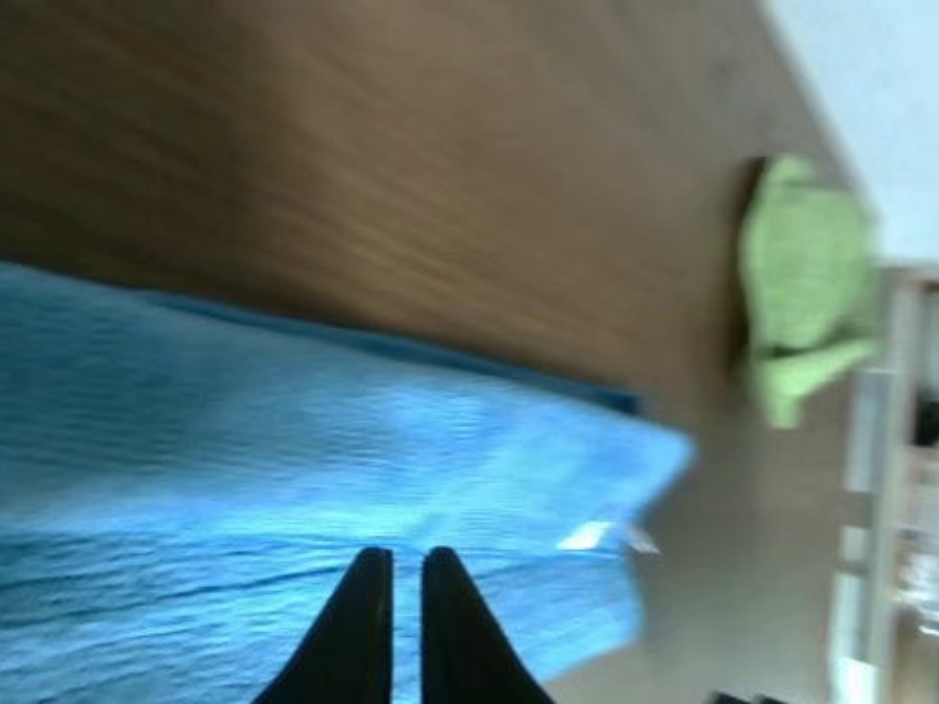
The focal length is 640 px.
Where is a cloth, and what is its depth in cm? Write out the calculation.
Pixel: (808, 255)
Edges: (801, 159), (815, 390)
Size in the image = √((815 − 801)² + (390 − 159)²) = 231 px
Actual size ≈ 16.4 cm
Distance from the camera = focal length × actual size ÷ size in the image = 640 × 16.4 ÷ 231 = 45.4 cm
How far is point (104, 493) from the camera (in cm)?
12.1
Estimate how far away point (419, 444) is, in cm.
18.1
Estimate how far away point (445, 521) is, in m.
0.203
